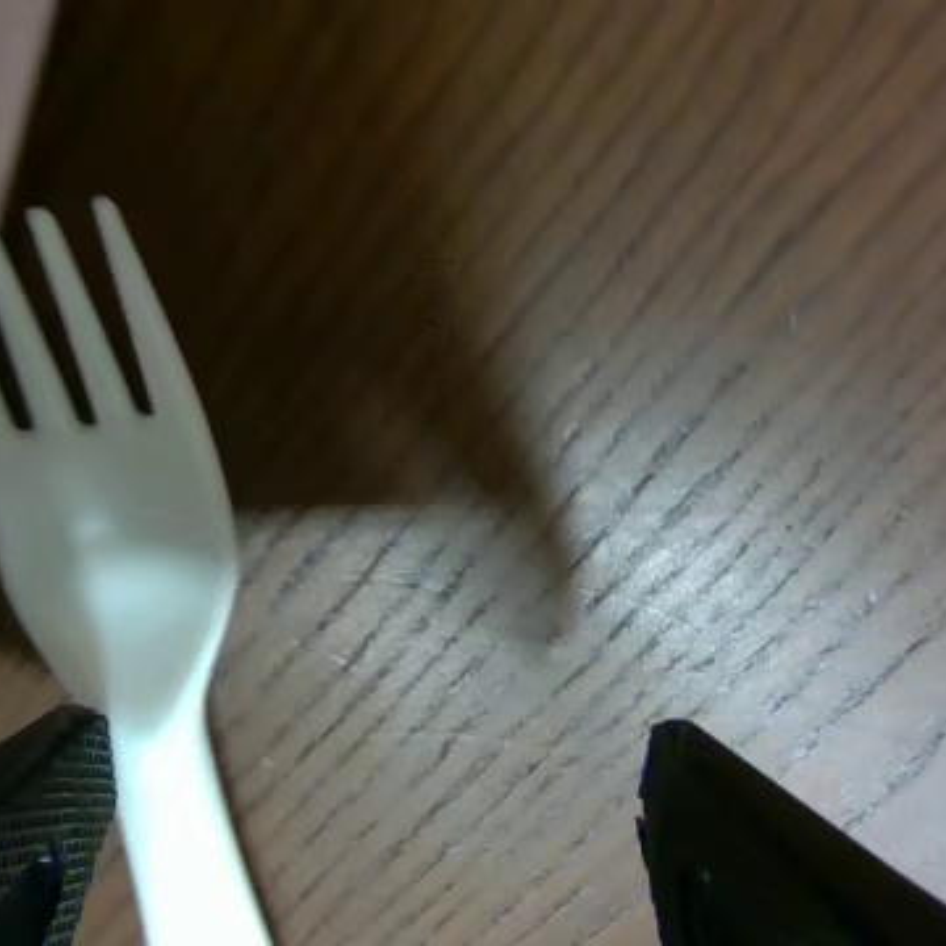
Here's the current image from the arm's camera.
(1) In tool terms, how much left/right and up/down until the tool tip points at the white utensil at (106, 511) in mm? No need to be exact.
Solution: Left by 30 millimeters and up by 26 millimeters.
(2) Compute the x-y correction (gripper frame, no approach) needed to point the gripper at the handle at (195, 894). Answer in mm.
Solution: Left by 25 millimeters and down by 34 millimeters.
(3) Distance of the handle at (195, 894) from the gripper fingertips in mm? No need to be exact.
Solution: 44 millimeters.
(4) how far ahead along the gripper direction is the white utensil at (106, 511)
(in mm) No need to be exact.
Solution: 14 millimeters.
